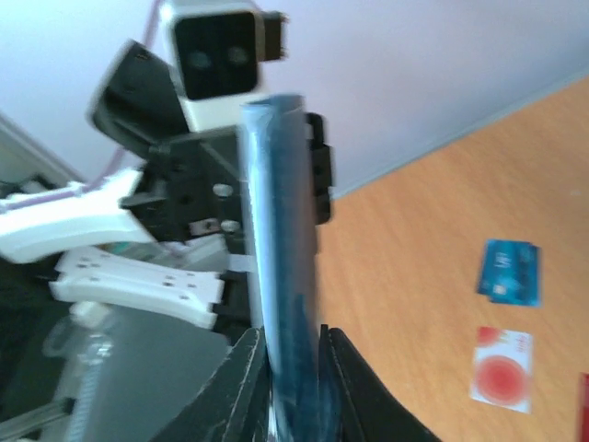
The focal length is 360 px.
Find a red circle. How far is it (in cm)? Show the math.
Location: (500, 378)
Endpoints: (501, 356), (501, 404)
Apparent size = 404 - 356 = 48 px
Actual size: about 5.0 cm
Distance from the camera = focal length * actual size / apparent size = 360 * 5.0 / 48 = 37.5 cm
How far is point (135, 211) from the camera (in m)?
0.313
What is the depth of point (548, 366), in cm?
38.0
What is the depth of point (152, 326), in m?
0.749
